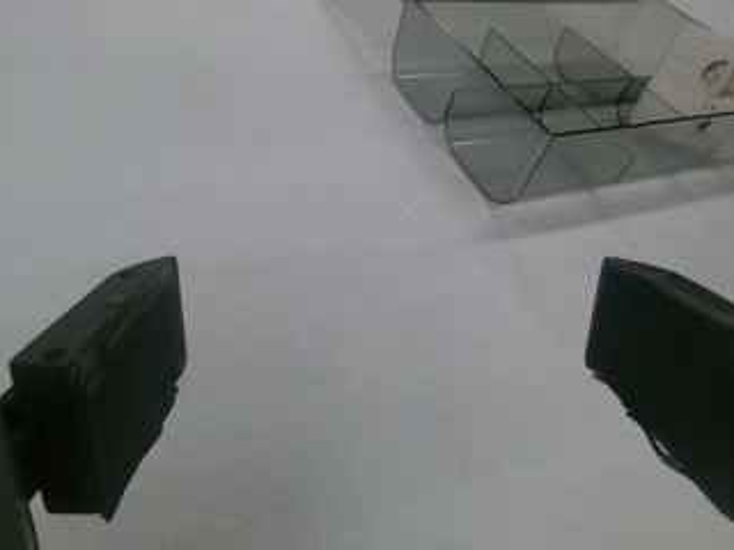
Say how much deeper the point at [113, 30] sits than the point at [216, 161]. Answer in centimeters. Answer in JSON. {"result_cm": 5}
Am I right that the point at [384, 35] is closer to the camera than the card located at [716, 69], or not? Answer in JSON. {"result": false}
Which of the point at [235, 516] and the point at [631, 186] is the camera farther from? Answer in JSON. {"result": "point at [631, 186]"}
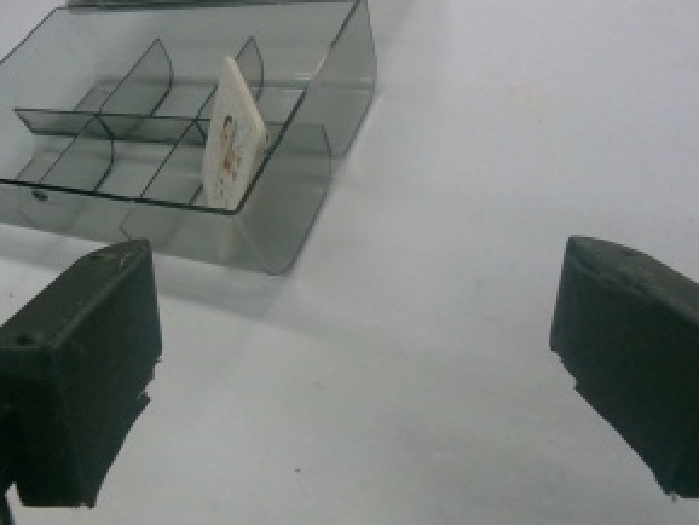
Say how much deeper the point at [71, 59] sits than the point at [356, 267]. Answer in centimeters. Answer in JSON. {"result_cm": 10}
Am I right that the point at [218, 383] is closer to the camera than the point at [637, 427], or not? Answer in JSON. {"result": false}
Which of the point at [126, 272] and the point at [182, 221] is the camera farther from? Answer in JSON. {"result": "point at [182, 221]"}
